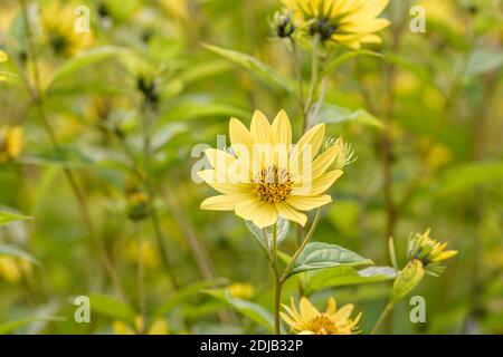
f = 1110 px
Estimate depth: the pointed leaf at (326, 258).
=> About 56.7 cm.
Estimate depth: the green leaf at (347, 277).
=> About 62.0 cm.
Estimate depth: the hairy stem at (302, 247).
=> About 55.8 cm.
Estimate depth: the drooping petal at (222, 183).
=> About 57.6 cm.
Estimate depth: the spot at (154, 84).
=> About 74.9 cm.
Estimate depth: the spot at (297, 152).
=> About 57.7 cm.
